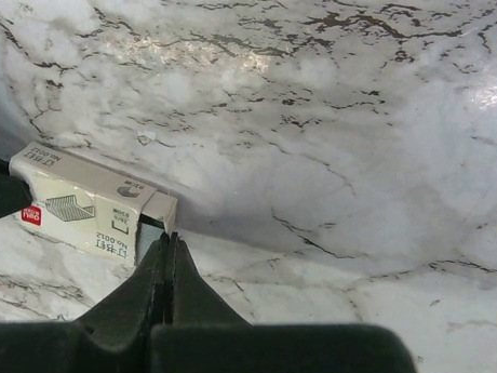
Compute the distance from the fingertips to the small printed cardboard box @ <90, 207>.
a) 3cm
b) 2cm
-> a
